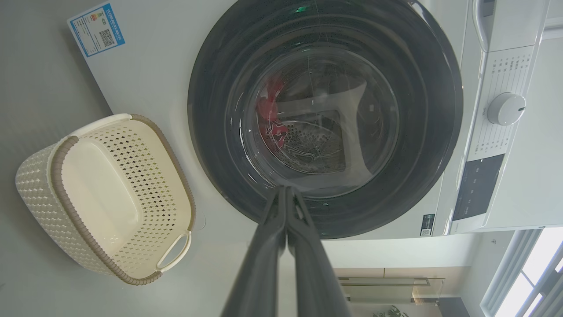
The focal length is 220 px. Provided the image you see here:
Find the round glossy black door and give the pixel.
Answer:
(211,110)

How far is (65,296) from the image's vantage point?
353 millimetres
